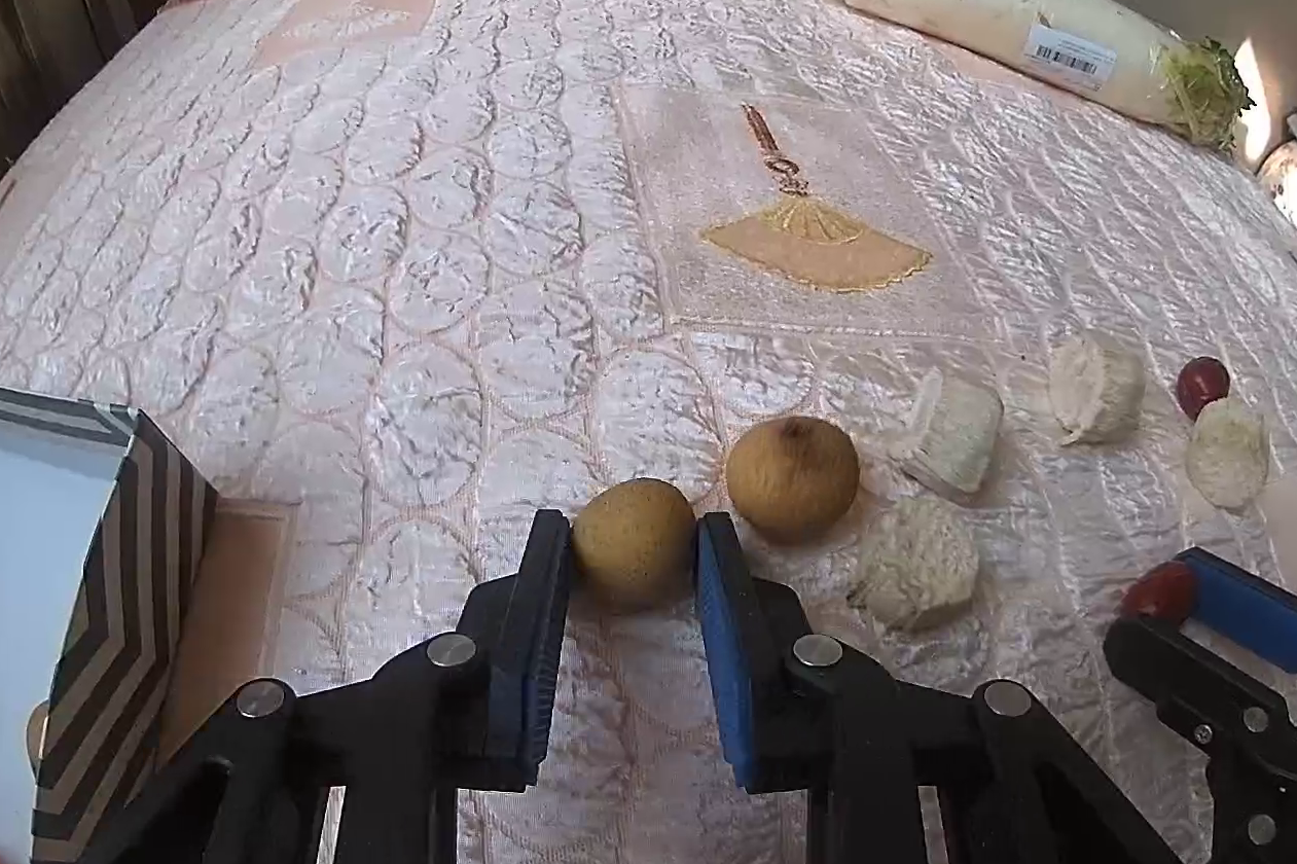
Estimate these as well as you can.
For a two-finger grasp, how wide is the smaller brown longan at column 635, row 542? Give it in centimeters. About 2.2 cm, judging by the image.
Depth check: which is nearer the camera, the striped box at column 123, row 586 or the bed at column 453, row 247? The striped box sits closer.
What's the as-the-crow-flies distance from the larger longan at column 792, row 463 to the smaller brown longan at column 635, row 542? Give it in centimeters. Best guess: 3.5 cm.
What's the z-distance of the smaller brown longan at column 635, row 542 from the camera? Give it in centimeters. That's 11.2 cm.
